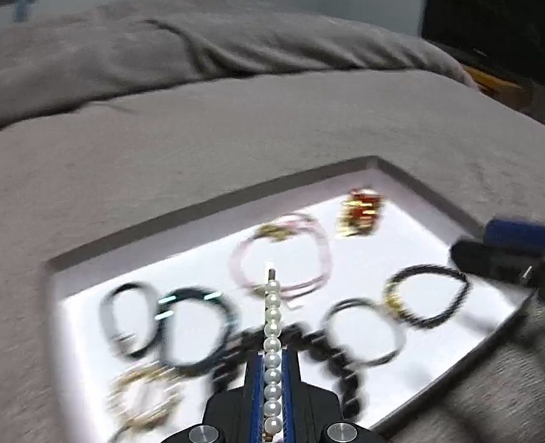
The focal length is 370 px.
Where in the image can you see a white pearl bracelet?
(272, 336)

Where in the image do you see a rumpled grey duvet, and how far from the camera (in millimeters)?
(122, 64), 588 millimeters

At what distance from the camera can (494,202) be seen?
356 mm

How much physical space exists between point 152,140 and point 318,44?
0.47 meters

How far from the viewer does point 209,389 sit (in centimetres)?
18.6

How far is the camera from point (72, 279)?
0.770ft

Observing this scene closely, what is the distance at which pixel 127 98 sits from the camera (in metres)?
0.58

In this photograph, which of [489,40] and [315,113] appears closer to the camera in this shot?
[315,113]

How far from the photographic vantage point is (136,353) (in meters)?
0.20

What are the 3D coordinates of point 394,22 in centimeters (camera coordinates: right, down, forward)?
(69.6, -117.8, 187.1)

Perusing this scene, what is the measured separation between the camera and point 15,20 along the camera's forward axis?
1.44 metres

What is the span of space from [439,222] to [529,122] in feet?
1.91

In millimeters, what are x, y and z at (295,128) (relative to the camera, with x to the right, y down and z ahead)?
(30, -124, 483)

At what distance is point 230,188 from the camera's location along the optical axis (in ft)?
1.16

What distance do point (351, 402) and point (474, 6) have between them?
5.638ft

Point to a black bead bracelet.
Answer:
(334,354)

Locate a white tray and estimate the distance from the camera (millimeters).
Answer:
(425, 208), 297 millimeters

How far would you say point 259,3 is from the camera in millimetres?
1184

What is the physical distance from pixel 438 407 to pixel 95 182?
1.208 ft

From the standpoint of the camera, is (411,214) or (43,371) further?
(411,214)

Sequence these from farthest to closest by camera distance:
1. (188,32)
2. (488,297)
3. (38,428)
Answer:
(188,32), (488,297), (38,428)
